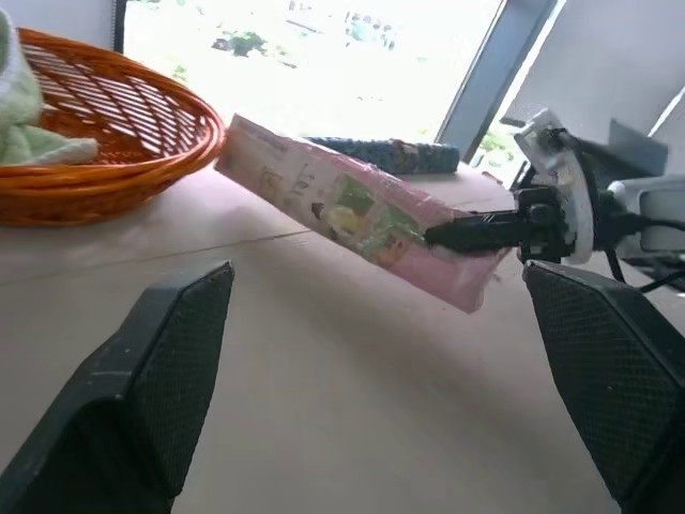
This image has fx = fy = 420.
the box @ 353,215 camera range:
0.359 m
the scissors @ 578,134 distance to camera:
Not found
